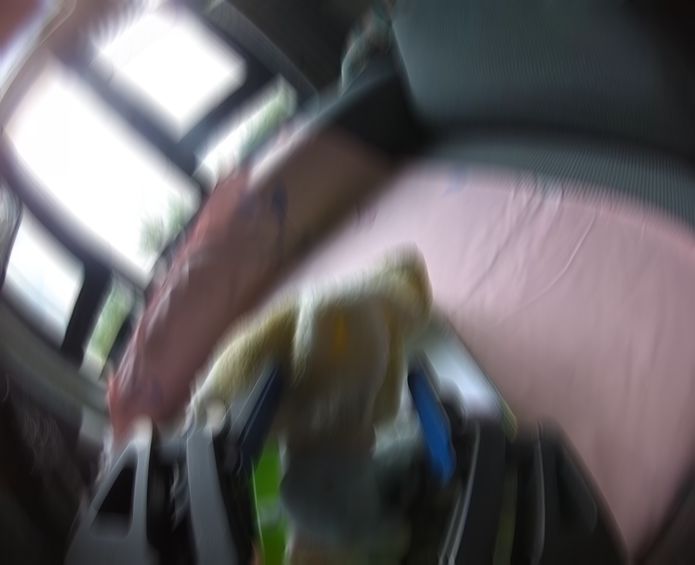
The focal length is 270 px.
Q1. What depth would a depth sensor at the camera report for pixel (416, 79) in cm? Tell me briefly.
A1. 42.9 cm, roughly.

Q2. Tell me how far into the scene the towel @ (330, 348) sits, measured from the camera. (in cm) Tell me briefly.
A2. About 11.7 cm from the camera.

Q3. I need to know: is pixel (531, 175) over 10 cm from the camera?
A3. Yes

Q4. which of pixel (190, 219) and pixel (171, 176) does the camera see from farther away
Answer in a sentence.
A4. My answer is pixel (190, 219).

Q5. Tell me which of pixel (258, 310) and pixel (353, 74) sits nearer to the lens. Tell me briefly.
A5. Looks like pixel (258, 310).

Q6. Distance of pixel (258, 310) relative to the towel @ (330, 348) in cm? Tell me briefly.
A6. Just about 42.9 cm.

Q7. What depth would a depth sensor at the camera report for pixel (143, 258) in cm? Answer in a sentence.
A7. It's roughly 104.3 cm from the lens.

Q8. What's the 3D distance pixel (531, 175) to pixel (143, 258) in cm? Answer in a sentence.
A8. It comes to 146.9 cm.

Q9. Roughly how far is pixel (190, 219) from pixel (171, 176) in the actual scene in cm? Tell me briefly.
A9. Around 23.9 cm.

